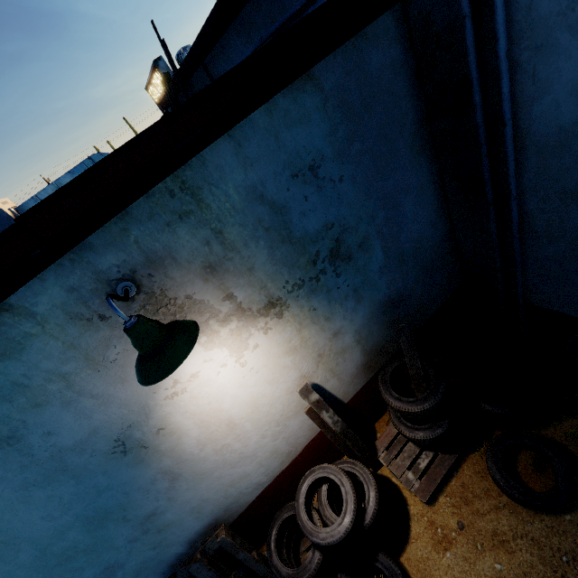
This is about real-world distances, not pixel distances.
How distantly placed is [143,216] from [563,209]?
3.30 metres

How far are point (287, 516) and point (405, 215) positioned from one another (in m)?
3.49

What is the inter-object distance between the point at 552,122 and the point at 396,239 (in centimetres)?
143

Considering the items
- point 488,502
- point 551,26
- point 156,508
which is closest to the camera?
point 551,26

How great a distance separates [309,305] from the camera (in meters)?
2.81

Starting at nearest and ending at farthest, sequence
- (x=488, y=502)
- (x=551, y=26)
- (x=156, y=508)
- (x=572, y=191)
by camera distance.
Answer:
(x=551, y=26) → (x=572, y=191) → (x=156, y=508) → (x=488, y=502)

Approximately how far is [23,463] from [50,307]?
120 centimetres

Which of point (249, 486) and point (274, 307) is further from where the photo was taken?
point (249, 486)

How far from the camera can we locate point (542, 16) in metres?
1.76

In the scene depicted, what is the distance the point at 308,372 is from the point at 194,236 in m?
1.87

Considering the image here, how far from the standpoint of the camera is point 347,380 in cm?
348

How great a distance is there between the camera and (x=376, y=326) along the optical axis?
11.2 ft

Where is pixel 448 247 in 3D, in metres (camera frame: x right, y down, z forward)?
(1.97, -0.52, 3.57)

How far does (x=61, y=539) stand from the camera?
7.77 feet

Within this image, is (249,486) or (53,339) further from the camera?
(249,486)

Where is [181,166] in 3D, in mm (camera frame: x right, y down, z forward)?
(-691, -784, 1851)

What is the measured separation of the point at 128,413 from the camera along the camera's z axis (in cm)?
229

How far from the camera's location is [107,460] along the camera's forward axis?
233 centimetres

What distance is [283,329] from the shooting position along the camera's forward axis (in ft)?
9.03

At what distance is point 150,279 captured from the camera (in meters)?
2.04

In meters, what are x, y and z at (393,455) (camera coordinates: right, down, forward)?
(1.30, 2.07, 3.59)

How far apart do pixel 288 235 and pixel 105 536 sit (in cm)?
310
